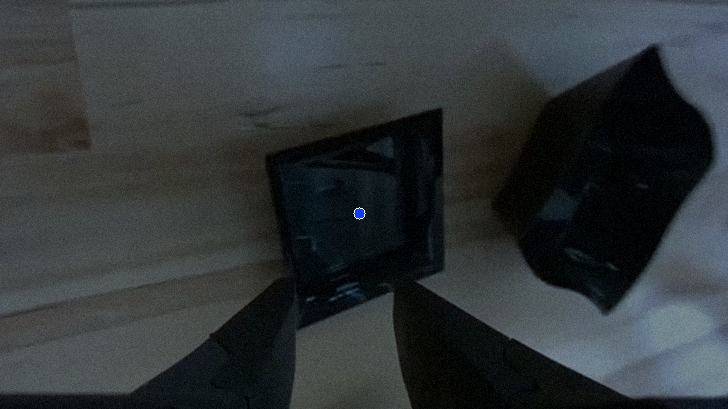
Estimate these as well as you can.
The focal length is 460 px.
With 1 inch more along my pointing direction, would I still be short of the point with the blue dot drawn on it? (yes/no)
Yes
